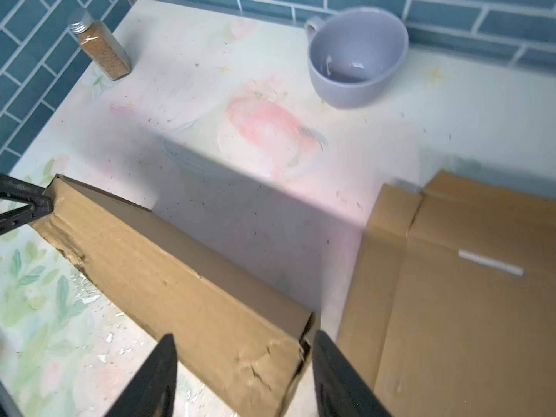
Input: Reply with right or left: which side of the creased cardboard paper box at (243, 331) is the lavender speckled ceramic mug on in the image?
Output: right
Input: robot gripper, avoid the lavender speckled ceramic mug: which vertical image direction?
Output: down
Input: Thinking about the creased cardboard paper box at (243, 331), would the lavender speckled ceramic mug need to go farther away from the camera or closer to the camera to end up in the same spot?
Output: closer
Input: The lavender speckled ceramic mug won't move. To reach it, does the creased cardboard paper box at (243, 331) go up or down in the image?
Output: up
